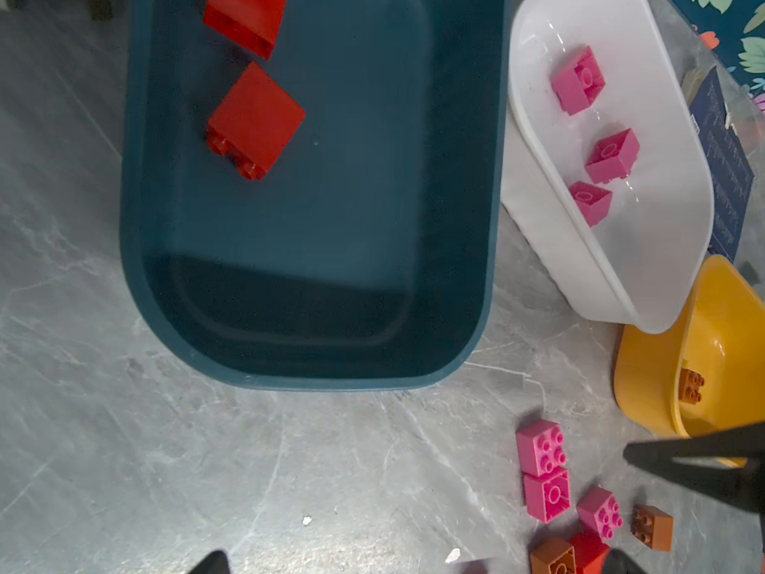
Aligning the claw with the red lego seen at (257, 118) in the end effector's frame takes 8.2 centimeters left and 8.7 centimeters up.
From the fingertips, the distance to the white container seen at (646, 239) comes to 38.4 centimeters.
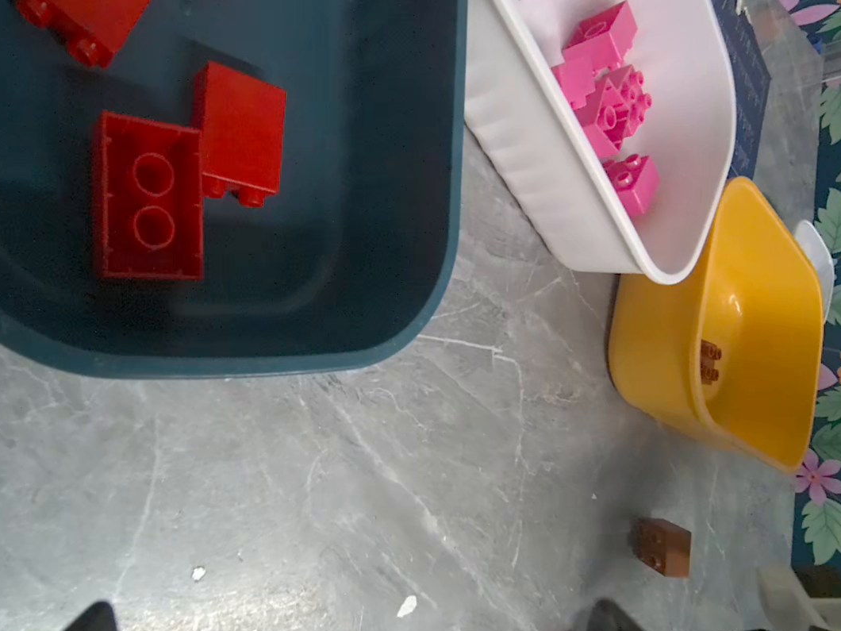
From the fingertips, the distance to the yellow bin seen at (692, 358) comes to 30.2 centimeters.
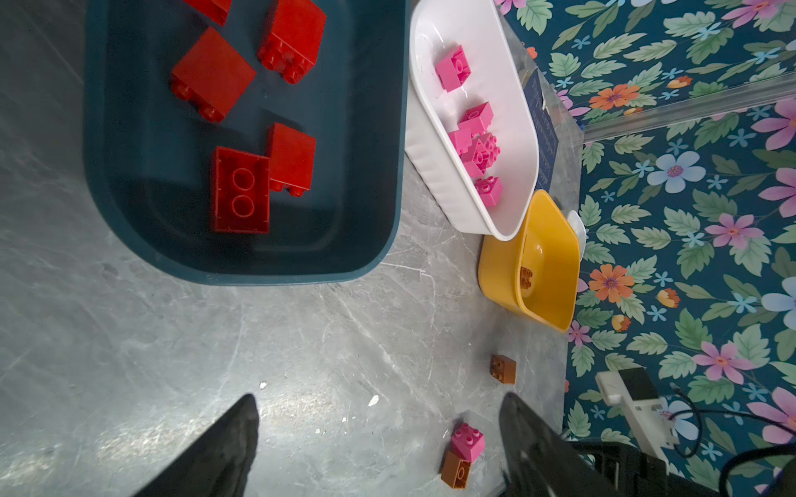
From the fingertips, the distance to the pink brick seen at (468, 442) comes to 32.9 centimeters.
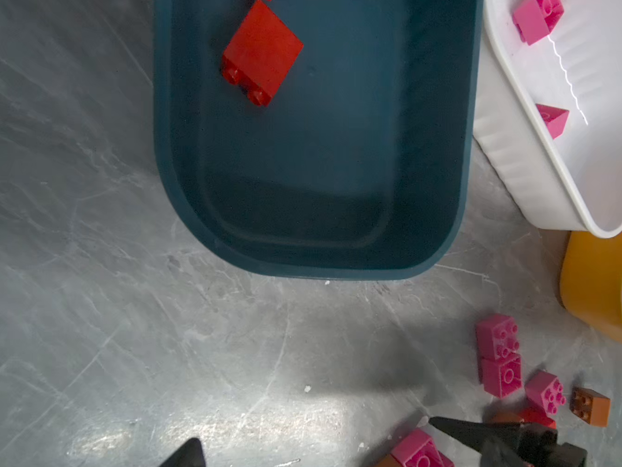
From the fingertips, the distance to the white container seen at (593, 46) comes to 39.9 centimeters.
